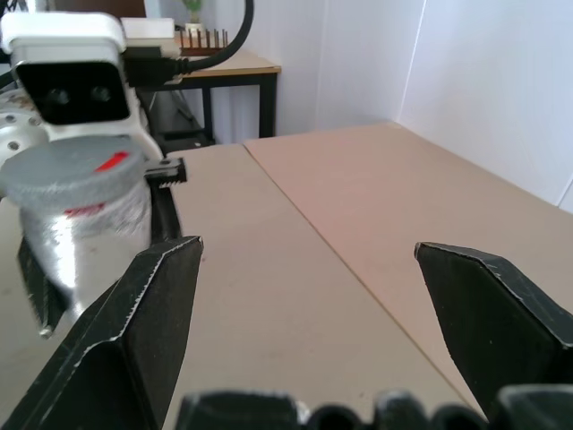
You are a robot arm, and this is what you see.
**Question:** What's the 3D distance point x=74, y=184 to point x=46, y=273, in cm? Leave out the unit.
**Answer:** 3.9

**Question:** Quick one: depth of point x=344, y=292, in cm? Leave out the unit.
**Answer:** 39.3

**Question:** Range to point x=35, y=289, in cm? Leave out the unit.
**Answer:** 12.4

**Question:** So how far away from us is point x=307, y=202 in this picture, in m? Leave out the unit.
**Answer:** 0.550

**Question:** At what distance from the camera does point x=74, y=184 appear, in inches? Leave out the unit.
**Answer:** 4.4

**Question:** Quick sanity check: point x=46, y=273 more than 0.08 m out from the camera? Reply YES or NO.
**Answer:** YES

